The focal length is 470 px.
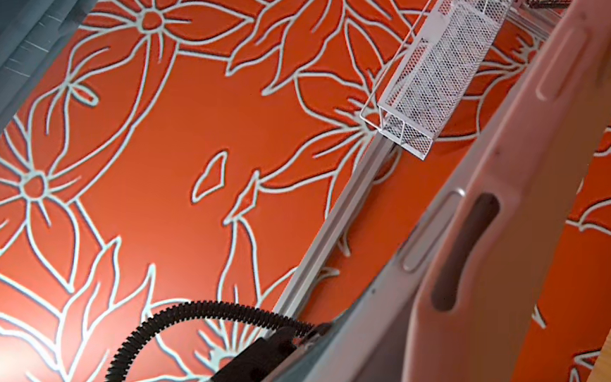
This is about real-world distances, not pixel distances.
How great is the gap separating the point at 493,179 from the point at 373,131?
68.4 centimetres

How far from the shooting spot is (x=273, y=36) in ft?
2.662

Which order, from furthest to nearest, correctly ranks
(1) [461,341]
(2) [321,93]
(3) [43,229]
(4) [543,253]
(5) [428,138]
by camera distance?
(3) [43,229] > (2) [321,93] > (5) [428,138] > (4) [543,253] > (1) [461,341]

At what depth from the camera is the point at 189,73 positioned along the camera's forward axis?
828 mm

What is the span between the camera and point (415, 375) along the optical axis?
0.072 metres

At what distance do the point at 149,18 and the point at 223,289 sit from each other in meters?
0.427

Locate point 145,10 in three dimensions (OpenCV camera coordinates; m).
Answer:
(-0.244, -0.276, 0.855)

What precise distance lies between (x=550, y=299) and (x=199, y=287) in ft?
1.753

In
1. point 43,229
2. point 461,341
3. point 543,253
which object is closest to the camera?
point 461,341

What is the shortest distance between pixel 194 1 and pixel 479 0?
1.550ft

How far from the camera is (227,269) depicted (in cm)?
77.1

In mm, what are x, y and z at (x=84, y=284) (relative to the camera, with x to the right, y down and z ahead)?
(-307, 128, 811)

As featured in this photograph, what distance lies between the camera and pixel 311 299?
2.425 feet

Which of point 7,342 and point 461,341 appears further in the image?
point 7,342

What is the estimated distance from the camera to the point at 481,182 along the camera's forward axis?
0.272 ft

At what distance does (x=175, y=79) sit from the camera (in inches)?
32.69

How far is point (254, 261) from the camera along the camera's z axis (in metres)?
0.765

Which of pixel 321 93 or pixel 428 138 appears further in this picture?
pixel 321 93

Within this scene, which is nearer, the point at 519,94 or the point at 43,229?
the point at 519,94

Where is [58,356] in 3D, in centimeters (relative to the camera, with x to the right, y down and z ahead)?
(-33.6, 22.3, 80.3)

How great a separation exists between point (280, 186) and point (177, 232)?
0.164 m

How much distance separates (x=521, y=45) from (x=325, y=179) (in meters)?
0.390

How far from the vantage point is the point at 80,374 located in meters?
0.793
